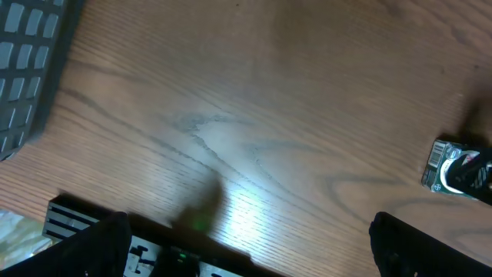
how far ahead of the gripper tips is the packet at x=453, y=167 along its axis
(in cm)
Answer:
about 18.4 cm
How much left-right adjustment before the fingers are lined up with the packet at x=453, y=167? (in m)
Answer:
right 0.251 m
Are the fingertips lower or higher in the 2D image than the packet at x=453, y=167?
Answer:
lower
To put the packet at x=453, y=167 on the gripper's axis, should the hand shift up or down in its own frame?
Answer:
down
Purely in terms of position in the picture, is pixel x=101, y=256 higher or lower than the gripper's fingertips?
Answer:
lower
